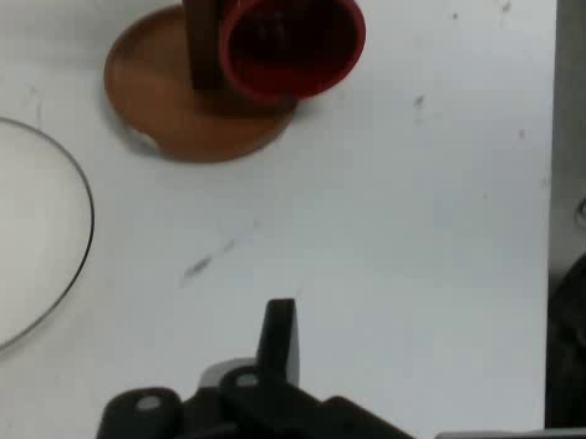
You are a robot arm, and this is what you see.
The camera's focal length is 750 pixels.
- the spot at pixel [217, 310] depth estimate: 48.2cm
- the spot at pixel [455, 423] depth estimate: 44.8cm
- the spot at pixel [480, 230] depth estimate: 52.0cm
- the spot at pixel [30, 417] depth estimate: 44.1cm
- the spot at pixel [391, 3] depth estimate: 64.1cm
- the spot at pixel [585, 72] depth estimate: 140.1cm
